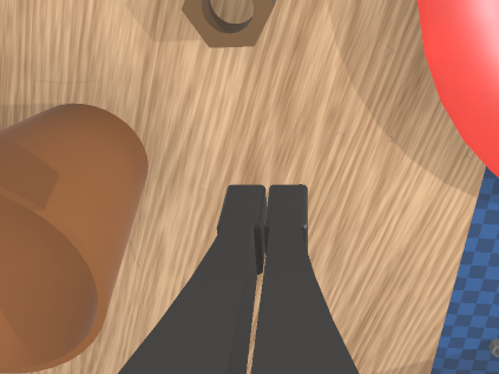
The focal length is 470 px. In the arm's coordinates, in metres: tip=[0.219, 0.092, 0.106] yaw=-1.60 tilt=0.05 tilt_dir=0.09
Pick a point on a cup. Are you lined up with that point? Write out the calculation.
Cup: at (14, 255)
Going straight down, the gripper lands at: (288, 68)
Gap right in the image ≈ -0.121 m
Gap up in the image ≈ -0.074 m
Image right, in the arm's axes = (cos(yaw), sin(yaw)) = (cos(-1.60), sin(-1.60)) = (-0.029, -1.000)
Image up, in the arm's axes = (-sin(yaw), cos(yaw)) = (1.000, -0.029)
Move = gap right * image right + gap up * image up = -0.121 * (-0.029, -1.000) + (-0.074) * (1.000, -0.029) = (-0.070, 0.123) m
New position = tip + move = (0.219, 0.092) + (-0.070, 0.123) = (0.149, 0.215) m
Distance to move = sqrt((-0.070)^2 + 0.123^2) = 0.142 m
Lined up (within 0.02 m)? 0.142 >= 0.02, so no
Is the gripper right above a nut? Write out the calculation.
Nut: at (210, 20)
Going straight down, the gripper lands at: (288, 68)
Gap right in the image ≈ -0.031 m
Gap up in the image ≈ 0.024 m
Image right, in the arm's axes = (cos(yaw), sin(yaw)) = (cos(-1.60), sin(-1.60)) = (-0.029, -1.000)
Image up, in the arm's axes = (-sin(yaw), cos(yaw)) = (1.000, -0.029)
Move = gap right * image right + gap up * image up = -0.031 * (-0.029, -1.000) + 0.024 * (1.000, -0.029) = (0.025, 0.030) m
New position = tip + move = (0.219, 0.092) + (0.025, 0.030) = (0.244, 0.122) m
Distance to move = sqrt(0.025^2 + 0.030^2) = 0.039 m
Lined up (within 0.02 m)? 0.039 >= 0.02, so no
